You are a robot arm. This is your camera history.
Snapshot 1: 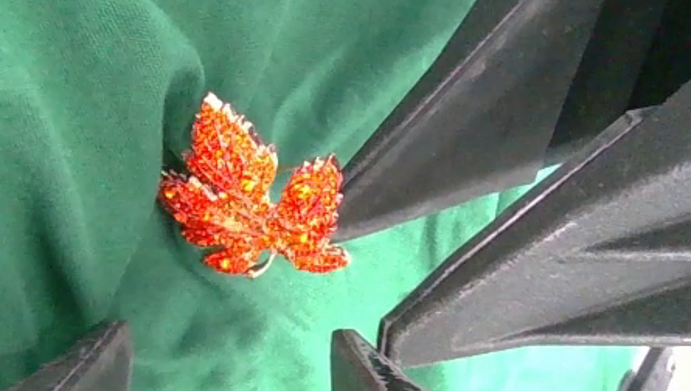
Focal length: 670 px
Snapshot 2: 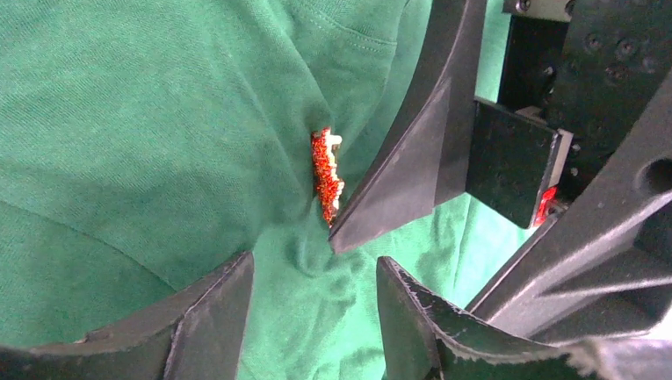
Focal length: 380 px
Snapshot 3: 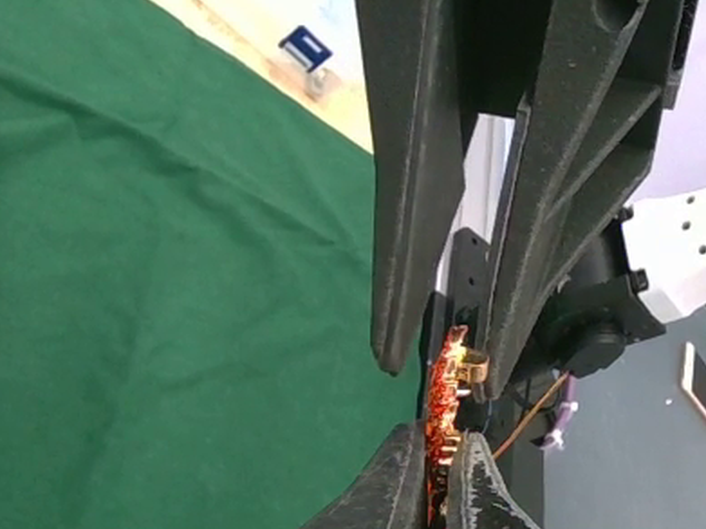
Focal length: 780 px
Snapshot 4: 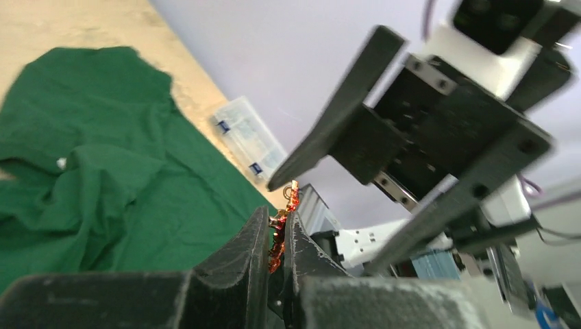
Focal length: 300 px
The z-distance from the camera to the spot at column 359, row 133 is 8.5 inches.
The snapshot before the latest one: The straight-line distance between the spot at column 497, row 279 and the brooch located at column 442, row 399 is 1.1 inches.
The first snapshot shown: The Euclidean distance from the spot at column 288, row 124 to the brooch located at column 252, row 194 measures 1.3 inches.
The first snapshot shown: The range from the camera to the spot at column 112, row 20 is 5.1 inches.
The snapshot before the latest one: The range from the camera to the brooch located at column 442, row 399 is 5.5 inches.
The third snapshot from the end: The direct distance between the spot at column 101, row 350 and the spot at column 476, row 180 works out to 6.5 inches.
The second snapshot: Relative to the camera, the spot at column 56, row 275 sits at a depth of 4.6 inches.
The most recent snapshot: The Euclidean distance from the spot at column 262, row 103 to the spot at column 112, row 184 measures 20.5 inches.
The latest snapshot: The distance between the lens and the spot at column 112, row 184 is 13.2 inches.
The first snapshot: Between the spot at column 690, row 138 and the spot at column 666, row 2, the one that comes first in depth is the spot at column 690, row 138.
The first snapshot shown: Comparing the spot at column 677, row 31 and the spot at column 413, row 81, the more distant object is the spot at column 413, row 81.
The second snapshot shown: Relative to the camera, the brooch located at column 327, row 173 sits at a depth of 7.0 inches.
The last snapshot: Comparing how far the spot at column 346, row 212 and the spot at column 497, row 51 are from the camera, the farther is the spot at column 346, row 212.
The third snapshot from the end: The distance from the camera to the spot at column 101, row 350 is 2.2 inches.
